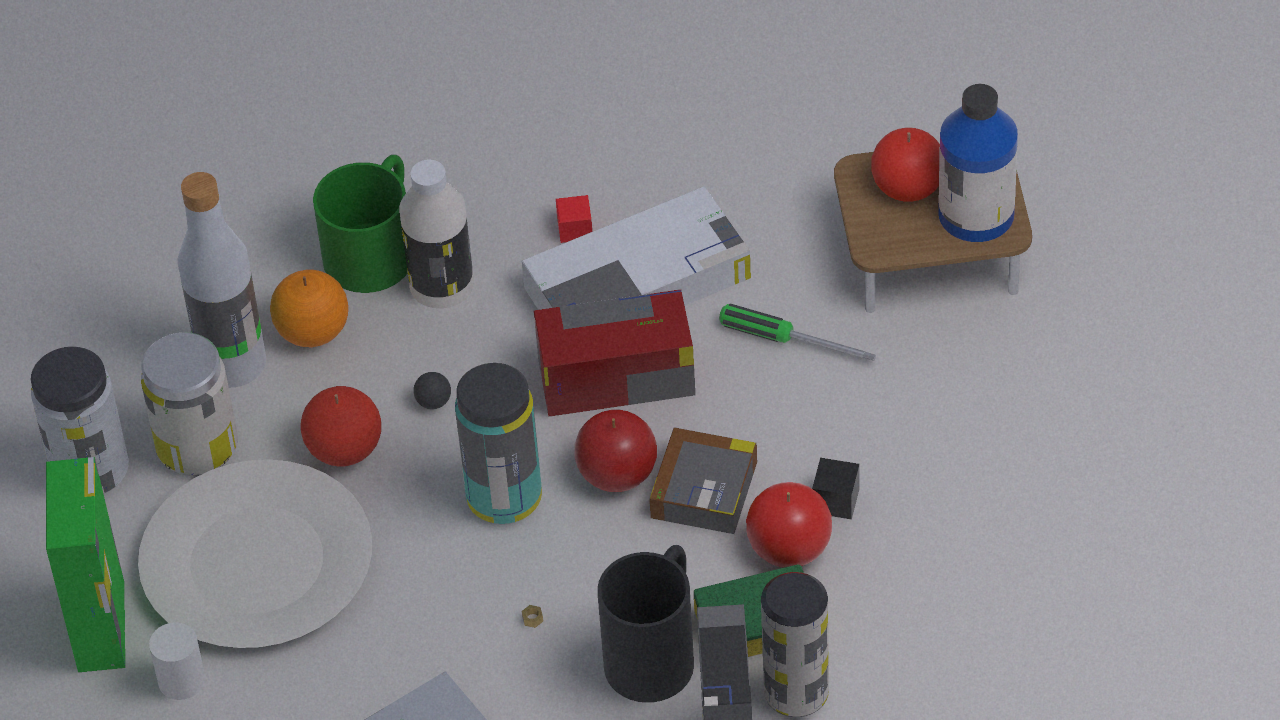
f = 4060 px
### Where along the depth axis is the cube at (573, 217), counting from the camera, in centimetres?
~361 centimetres

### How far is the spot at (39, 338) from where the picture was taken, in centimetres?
~359 centimetres

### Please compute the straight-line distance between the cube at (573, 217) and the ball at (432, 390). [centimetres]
~23 centimetres

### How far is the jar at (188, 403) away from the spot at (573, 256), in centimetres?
~38 centimetres

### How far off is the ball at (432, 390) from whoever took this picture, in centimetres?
~349 centimetres

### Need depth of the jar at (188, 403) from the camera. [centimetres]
~340 centimetres

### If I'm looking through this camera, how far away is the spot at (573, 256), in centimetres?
~357 centimetres

